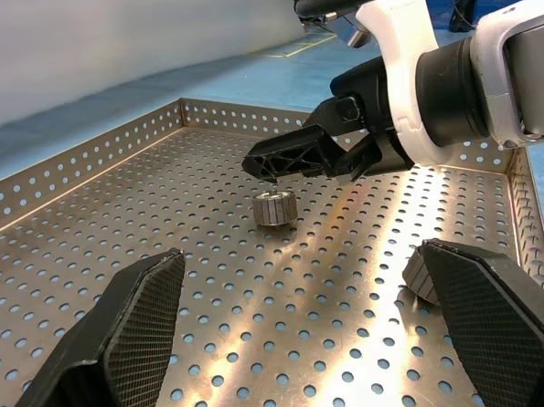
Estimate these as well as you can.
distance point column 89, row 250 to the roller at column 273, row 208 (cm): 15
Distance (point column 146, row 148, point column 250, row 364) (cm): 31
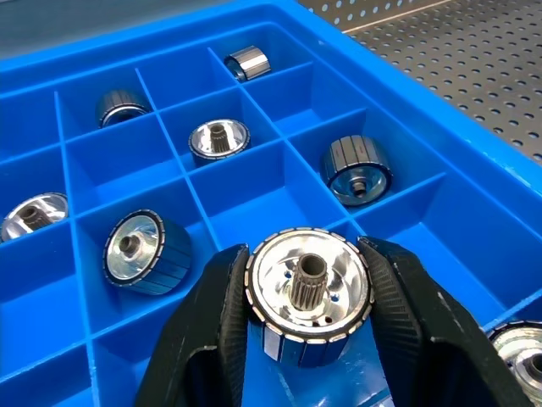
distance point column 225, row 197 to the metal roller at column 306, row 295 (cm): 10
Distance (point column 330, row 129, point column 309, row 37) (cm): 7
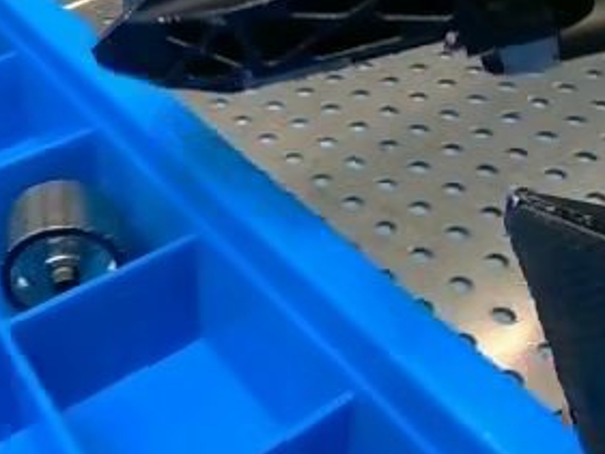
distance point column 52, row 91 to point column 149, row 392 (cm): 10
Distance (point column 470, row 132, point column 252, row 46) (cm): 18
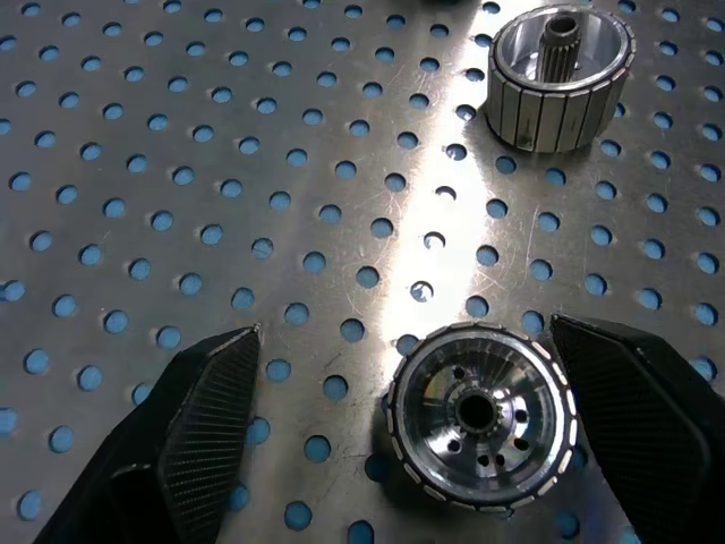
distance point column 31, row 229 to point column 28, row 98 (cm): 5
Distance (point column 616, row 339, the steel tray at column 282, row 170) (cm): 10
